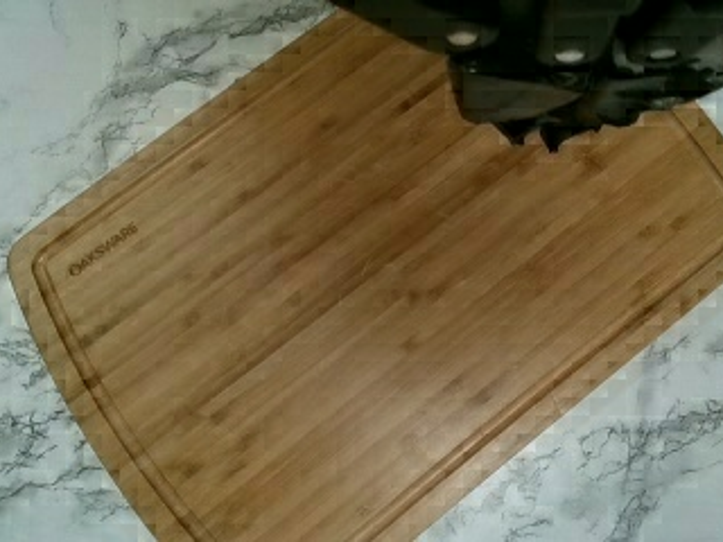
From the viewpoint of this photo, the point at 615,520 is 399 mm away.
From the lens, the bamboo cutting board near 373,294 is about 427 mm away.
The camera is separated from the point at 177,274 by 444 mm.
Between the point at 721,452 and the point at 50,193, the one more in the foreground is the point at 721,452.
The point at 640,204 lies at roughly 423 mm from the camera.
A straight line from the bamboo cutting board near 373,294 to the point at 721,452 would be 227 mm long.
